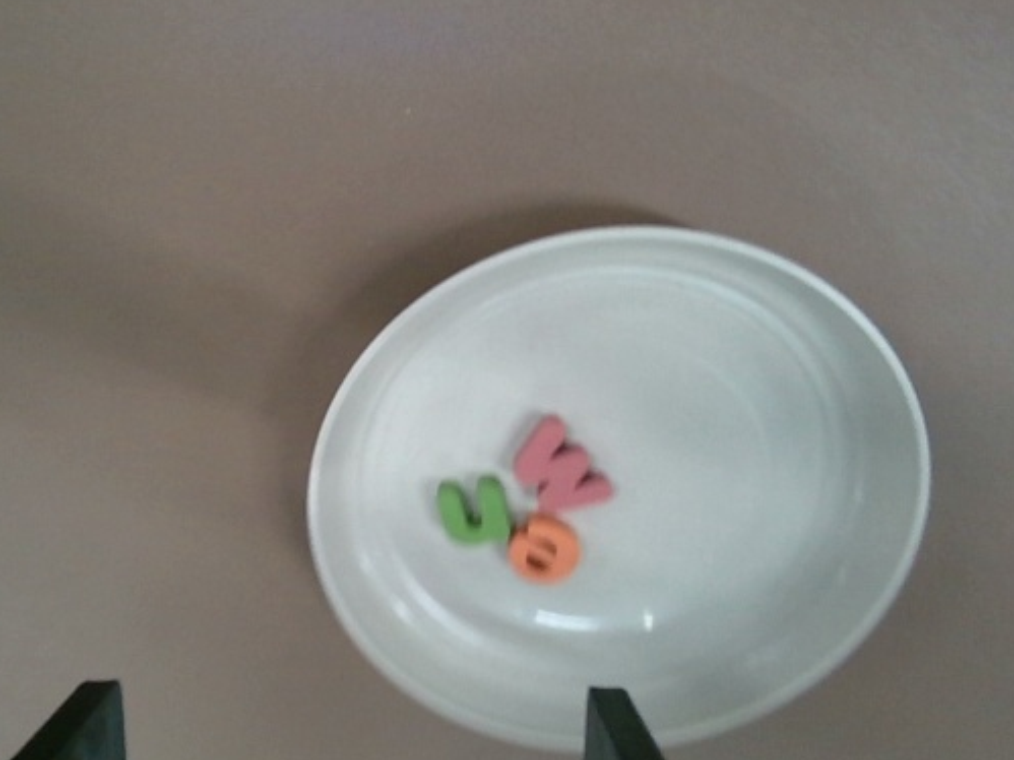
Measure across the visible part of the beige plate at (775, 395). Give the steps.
Real size ≈ 19.7 cm
Edge pixels: (308, 508), (929, 469)
Apparent size = √((929 − 308)² + (508 − 469)²) = 622 px
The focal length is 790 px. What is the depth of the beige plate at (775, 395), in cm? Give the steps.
Depth = focal length × real size / apparent size = 790 × 19.7 / 622 = 25.0 cm
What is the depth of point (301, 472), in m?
0.286
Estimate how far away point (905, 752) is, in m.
0.318
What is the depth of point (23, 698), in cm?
34.5
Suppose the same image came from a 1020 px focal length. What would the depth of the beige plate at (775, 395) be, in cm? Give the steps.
Depth = focal length × real size / apparent size = 1020 × 19.7 / 622 = 32.3 cm
